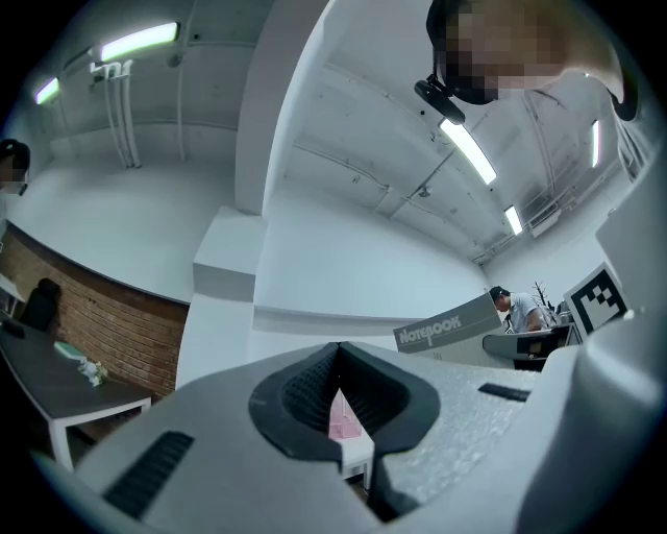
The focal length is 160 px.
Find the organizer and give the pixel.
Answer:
(341, 418)

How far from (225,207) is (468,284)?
4110 millimetres

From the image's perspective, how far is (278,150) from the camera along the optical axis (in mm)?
991

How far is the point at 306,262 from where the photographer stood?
1363 millimetres

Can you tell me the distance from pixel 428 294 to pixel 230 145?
3146 mm

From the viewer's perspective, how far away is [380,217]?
2.356 metres

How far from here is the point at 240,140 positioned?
0.676 m

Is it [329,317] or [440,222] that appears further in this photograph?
[440,222]

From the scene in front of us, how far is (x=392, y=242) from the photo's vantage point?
83.63 inches

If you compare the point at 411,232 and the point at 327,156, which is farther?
the point at 411,232

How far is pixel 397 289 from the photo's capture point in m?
1.679

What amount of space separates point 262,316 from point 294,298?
0.976 ft

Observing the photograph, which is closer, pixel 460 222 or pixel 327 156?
pixel 327 156

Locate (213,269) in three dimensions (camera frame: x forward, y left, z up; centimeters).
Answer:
(82.6, 75.4, -3.0)

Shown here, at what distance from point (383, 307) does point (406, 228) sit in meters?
1.715

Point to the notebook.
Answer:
[448,333]

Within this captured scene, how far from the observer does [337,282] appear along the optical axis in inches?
54.69

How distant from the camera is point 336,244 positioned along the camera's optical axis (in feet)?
5.352

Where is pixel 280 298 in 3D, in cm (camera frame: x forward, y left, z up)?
(109.7, 39.9, -24.8)
